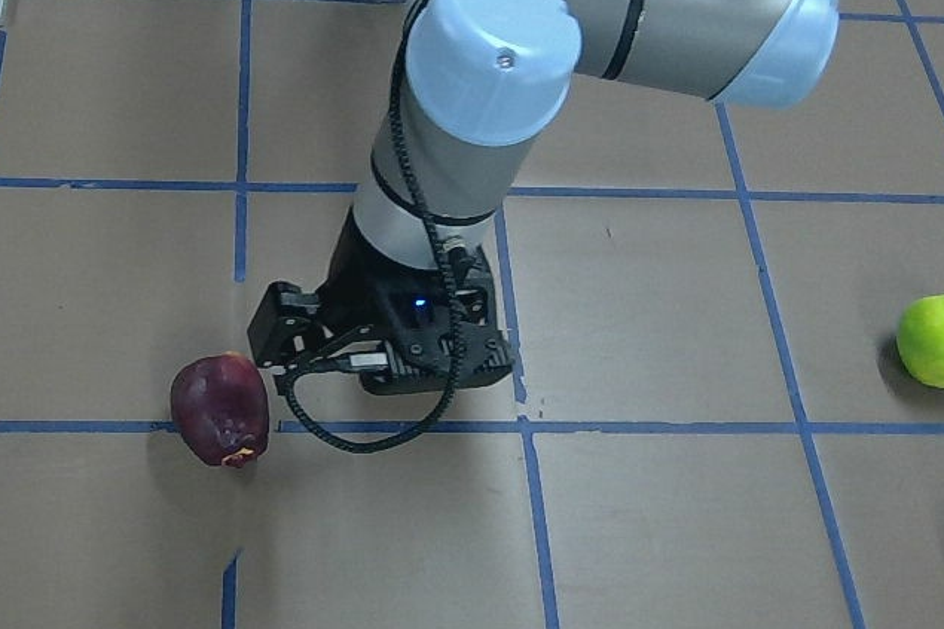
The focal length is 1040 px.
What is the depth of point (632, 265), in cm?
94.8
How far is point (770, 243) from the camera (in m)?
0.97
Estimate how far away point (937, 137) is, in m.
1.04
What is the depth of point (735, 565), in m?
0.81
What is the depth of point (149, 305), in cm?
90.6
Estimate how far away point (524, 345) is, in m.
0.90
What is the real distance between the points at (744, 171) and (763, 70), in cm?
49.0
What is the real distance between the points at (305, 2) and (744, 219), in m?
0.49
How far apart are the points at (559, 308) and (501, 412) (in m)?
0.12
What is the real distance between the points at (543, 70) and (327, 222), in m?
0.50
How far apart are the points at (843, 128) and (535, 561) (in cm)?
56.2
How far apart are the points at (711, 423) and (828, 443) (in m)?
0.10
